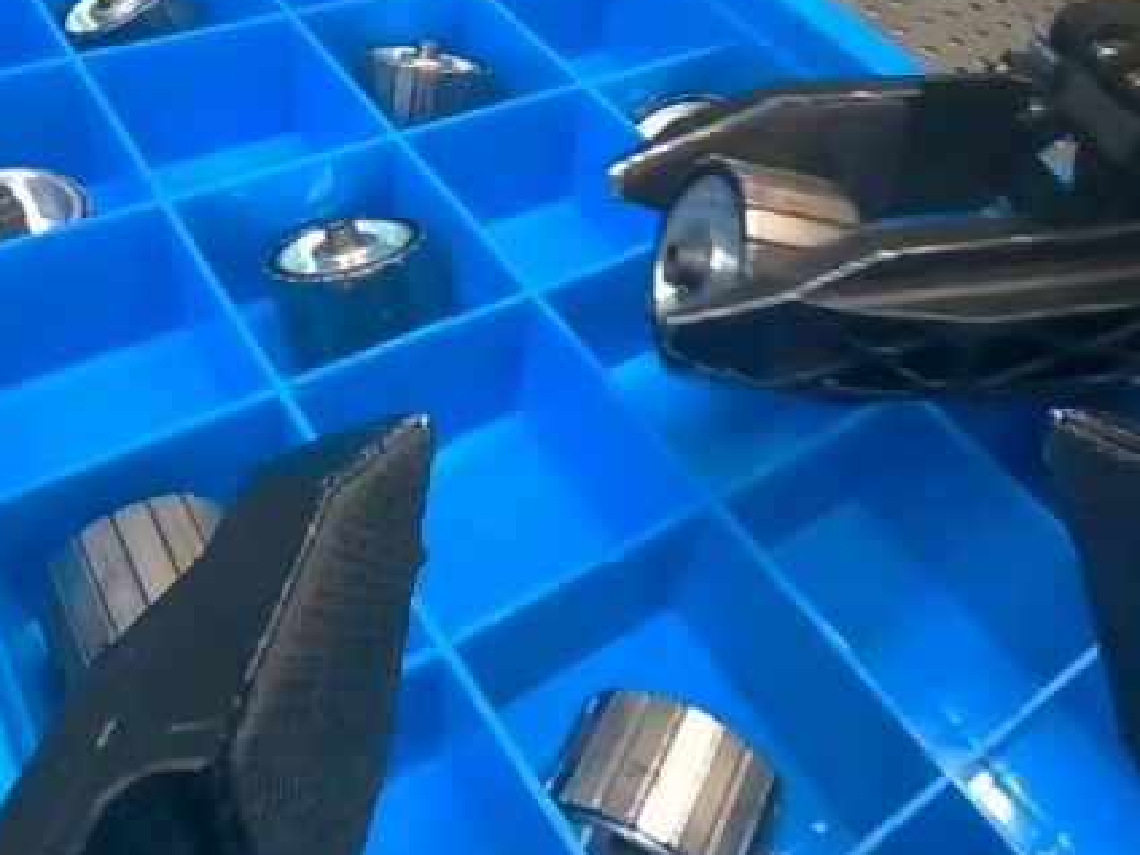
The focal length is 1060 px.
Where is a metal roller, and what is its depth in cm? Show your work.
Position in the image: (668, 797)
Endpoints: (554, 767), (762, 854)
Span in pixels = √((762 − 554)² + (854 − 767)²) = 225 px
True span ≈ 3.3 cm
Distance from the camera = focal length × true span / span in pixels = 1060 × 3.3 / 225 = 15.5 cm
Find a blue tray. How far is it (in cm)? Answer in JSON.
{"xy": [848, 582], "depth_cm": 21.0}
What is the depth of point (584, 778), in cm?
15.1
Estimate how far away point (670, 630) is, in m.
0.195
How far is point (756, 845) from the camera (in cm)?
15.2
